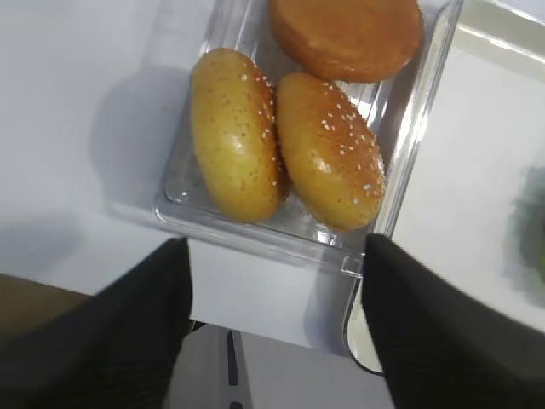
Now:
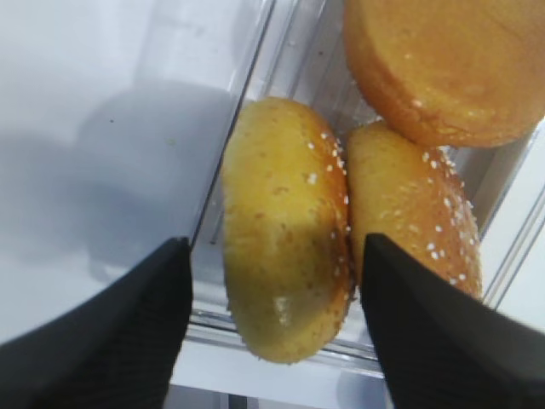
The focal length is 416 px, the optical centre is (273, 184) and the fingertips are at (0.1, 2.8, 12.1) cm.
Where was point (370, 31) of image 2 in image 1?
[280, 6]
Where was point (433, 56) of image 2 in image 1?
[320, 21]
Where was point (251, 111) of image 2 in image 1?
[204, 57]
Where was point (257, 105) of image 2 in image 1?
[208, 53]
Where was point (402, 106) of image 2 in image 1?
[303, 48]
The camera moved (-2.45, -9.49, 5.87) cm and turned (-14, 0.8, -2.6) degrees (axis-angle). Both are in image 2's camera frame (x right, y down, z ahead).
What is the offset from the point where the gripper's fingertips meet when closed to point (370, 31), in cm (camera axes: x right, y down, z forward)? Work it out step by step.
In image 1: (280, 6)
Lens distortion: small
Corrected for the turn = (280, 6) rotated by (14, -0.8, 2.6) degrees = (287, -131)
Parallax in y = -131 − 31 = -162 px
Pixels from centre = -131 − 184 = -315 px
Depth = (focal length × move down − pixels from centre × move ahead) / parallax = (416 × (-9.49) − (-315) × 5.87) / (-162) = (-3947.84 − (-1849.05)) / (-162) = -2098.79 / (-162) = 13.0 cm
Right of the camera = (x − centre x) × depth / focal length = (370 − 273) × 13.0 / 416 = 3.0 cm
Down from the camera = (y − centre y) × depth / focal length = (31 − 184) × 13.0 / 416 = -4.8 cm
From the fingertips = (right, down, depth) − fingertips = (3.0, -4.8, 13.0) − (0.1, 2.8, 12.1) = (2.9, -7.6, 0.9) cm
Between the fingers? no
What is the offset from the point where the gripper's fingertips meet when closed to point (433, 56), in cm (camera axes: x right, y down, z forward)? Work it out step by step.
In image 1: (320, 21)
Lens distortion: small
Corrected for the turn = (320, 21) rotated by (14, -0.8, 2.6) degrees = (331, -108)
Parallax in y = -108 − 56 = -164 px
Pixels from centre = -108 − 184 = -292 px
Depth = (focal length × move down − pixels from centre × move ahead) / parallax = (416 × (-9.49) − (-292) × 5.87) / (-164) = (-3947.84 − (-1714.04)) / (-164) = -2233.8 / (-164) = 13.6 cm
Right of the camera = (x − centre x) × depth / focal length = (433 − 273) × 13.6 / 416 = 5.2 cm
Down from the camera = (y − centre y) × depth / focal length = (56 − 184) × 13.6 / 416 = -4.2 cm
From the fingertips = (right, down, depth) − fingertips = (5.2, -4.2, 13.6) − (0.1, 2.8, 12.1) = (5.1, -7.0, 1.5) cm
Between the fingers? no
